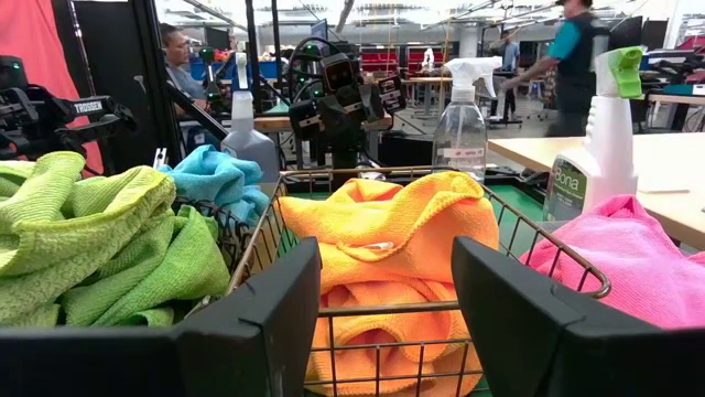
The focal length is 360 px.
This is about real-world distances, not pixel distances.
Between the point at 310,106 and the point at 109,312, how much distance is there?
16.72 inches

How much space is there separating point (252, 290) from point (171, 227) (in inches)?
9.62

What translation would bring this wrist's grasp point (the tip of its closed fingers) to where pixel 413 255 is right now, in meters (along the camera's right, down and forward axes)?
(0.038, 0.026, 0.166)

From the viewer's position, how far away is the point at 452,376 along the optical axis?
238 millimetres

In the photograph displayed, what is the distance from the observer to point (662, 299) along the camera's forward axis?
25.3 cm

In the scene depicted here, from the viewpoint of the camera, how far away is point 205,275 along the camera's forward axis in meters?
0.275

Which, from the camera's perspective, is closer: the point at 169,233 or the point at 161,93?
the point at 169,233

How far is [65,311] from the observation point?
200 millimetres

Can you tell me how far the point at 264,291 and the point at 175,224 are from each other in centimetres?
25.3

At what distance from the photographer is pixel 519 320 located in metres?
0.070

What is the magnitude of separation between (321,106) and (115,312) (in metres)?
0.415

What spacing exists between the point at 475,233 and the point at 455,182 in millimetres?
43

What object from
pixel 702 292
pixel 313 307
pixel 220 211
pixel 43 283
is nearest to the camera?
pixel 313 307

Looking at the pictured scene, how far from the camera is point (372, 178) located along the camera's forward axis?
0.734m

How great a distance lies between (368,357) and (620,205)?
1.126 feet

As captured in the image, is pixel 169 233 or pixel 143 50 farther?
pixel 143 50

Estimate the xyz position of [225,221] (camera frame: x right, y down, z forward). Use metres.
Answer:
(-0.126, 0.023, 0.357)

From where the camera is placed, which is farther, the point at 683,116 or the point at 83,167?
the point at 683,116

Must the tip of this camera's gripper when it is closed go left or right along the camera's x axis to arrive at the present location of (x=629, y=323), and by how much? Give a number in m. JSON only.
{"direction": "right", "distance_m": 0.035}

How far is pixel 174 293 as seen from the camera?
248 mm

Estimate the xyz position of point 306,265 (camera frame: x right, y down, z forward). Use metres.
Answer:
(-0.011, 0.016, 0.085)

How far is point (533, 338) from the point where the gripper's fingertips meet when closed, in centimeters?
5.0

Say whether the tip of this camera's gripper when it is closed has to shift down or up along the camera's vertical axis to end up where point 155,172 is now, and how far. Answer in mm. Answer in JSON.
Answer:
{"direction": "up", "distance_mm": 37}

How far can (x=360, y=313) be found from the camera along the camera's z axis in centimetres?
18.4

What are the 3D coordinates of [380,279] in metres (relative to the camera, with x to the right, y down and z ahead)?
(0.023, 0.063, 0.277)

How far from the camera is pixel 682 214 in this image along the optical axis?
52.5 centimetres

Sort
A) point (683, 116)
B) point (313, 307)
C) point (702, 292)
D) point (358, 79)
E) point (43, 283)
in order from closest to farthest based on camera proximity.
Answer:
1. point (313, 307)
2. point (43, 283)
3. point (702, 292)
4. point (358, 79)
5. point (683, 116)
